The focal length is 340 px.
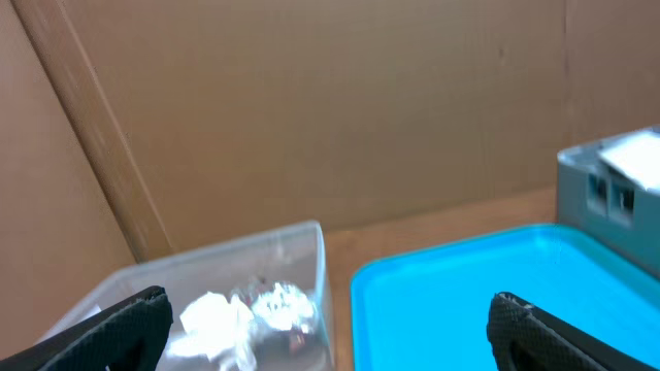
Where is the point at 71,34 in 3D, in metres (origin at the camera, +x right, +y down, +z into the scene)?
(-0.476, -0.279, 0.606)

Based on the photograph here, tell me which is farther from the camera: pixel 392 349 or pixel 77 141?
pixel 77 141

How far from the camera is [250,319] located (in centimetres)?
38.5

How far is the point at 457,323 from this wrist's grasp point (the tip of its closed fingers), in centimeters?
31.9

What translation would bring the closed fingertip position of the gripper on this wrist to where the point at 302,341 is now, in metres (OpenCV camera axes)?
(-0.030, 0.133, 0.266)

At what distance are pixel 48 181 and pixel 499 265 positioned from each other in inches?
29.68

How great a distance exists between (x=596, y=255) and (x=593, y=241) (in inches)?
0.76

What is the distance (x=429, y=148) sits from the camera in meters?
0.599

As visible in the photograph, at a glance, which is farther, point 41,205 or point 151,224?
point 151,224

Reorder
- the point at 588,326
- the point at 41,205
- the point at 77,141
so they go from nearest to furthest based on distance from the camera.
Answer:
1. the point at 588,326
2. the point at 41,205
3. the point at 77,141

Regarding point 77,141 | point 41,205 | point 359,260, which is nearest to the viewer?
point 359,260

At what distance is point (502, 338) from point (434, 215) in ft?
1.769

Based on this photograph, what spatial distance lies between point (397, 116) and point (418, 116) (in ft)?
0.116

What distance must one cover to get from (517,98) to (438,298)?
1.216ft

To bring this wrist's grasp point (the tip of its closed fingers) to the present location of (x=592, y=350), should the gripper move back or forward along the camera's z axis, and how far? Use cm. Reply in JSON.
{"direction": "back", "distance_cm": 3.3}

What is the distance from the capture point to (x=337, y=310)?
0.434 m

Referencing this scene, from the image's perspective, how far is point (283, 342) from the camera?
0.364 metres

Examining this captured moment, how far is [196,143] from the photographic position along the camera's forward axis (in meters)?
0.646

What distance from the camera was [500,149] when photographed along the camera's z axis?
0.588m

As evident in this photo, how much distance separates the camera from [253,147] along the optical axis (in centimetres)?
63.3

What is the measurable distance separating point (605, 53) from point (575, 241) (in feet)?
1.068

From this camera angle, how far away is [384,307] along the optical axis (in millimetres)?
413

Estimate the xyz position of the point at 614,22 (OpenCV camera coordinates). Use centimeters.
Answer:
(43.5, -25.4, 51.1)

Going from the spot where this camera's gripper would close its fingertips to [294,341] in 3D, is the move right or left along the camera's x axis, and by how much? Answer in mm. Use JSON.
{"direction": "left", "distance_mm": 40}

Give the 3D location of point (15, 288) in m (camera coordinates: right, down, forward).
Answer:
(-0.486, 0.156, 0.511)

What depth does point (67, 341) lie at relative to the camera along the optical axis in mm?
62
